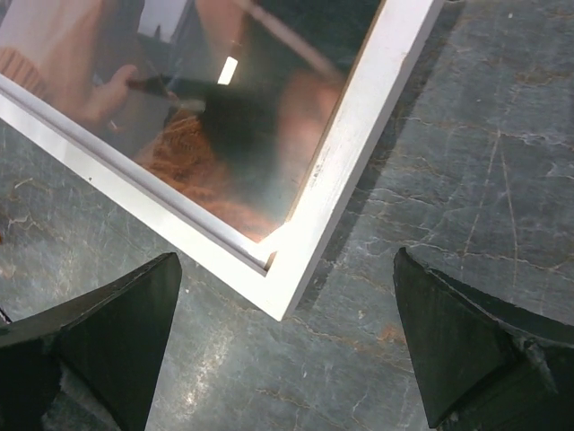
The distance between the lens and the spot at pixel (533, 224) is 17.9 centimetres.
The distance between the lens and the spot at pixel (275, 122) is 23.1 centimetres.
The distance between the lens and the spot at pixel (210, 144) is 25.4 centimetres.
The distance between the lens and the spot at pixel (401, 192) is 20.5 centimetres.
